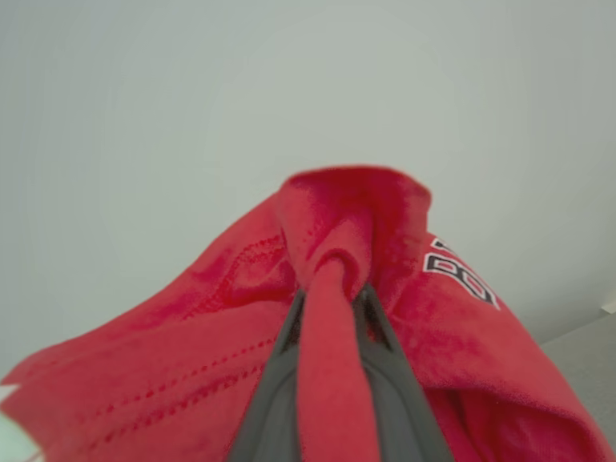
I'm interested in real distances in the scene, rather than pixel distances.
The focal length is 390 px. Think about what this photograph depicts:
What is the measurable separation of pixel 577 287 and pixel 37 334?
77.9 cm

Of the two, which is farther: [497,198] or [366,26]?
[497,198]

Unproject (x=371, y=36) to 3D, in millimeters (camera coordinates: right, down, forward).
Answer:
(64, -197, 397)

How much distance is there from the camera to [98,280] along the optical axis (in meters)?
0.44

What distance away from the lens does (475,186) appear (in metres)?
0.50

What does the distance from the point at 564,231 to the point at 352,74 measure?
0.41 meters

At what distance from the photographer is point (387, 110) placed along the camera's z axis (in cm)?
43.4

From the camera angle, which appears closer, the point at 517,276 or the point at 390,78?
the point at 390,78

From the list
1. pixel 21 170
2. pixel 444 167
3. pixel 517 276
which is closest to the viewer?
pixel 21 170

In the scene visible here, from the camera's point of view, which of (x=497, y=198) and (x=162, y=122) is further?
(x=497, y=198)

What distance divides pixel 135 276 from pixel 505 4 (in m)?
0.50

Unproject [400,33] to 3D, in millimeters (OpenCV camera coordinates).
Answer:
(95, -204, 402)

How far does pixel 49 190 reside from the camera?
39.0 cm

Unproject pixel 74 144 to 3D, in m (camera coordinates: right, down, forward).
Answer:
(-0.221, -0.082, 0.380)

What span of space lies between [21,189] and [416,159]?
0.42 meters

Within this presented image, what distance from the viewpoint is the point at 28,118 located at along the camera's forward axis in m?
0.36

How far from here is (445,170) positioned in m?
0.48

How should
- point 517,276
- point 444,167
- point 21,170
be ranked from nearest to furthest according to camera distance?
point 21,170, point 444,167, point 517,276

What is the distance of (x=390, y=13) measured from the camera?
39.1 cm

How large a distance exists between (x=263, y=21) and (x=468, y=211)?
0.34m

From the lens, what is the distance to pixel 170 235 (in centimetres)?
43.8

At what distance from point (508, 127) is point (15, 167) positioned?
1.766 ft

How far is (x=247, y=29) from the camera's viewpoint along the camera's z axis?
37.0 centimetres
